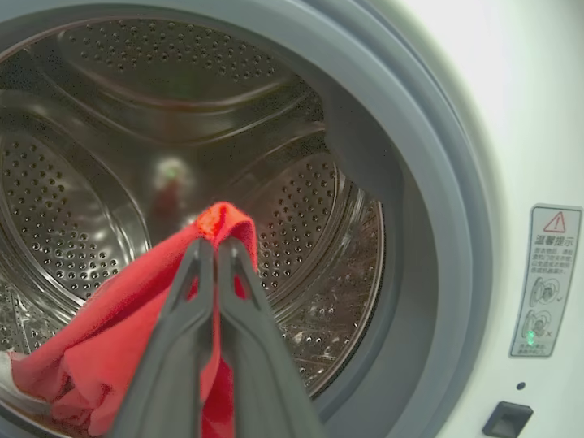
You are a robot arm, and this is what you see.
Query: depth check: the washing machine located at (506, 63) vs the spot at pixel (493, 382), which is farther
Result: I'd go with the spot at pixel (493, 382).
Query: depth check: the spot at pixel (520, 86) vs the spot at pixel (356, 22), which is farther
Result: I'd go with the spot at pixel (520, 86).
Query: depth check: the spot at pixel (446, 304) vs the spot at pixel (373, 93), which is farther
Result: I'd go with the spot at pixel (446, 304).
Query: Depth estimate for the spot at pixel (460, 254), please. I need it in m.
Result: Maybe 0.175 meters.
